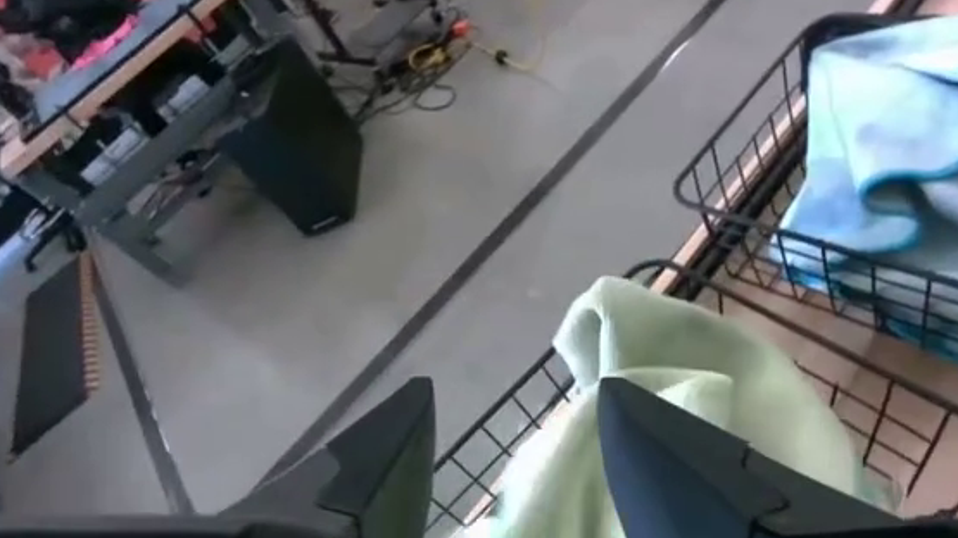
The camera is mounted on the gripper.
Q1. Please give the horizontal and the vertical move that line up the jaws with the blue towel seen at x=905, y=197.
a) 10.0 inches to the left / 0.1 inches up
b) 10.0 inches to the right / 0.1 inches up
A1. b

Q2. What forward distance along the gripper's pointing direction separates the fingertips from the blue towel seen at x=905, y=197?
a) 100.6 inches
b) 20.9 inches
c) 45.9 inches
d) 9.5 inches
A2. d

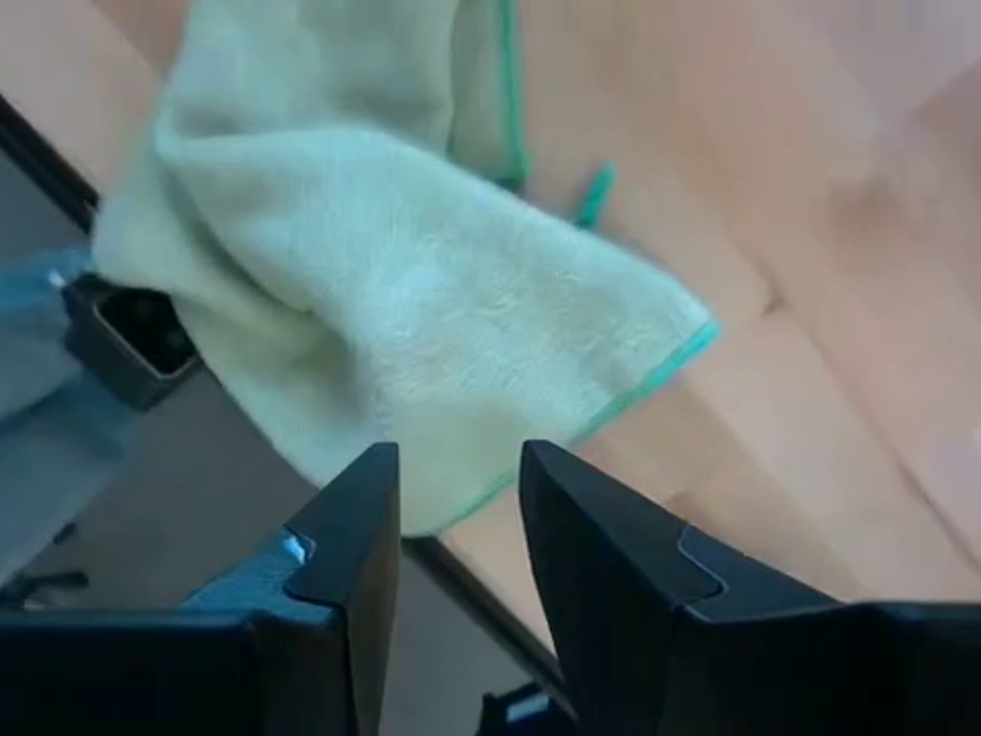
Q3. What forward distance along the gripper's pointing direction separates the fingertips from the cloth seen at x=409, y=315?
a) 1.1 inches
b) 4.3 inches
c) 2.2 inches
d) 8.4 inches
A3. b

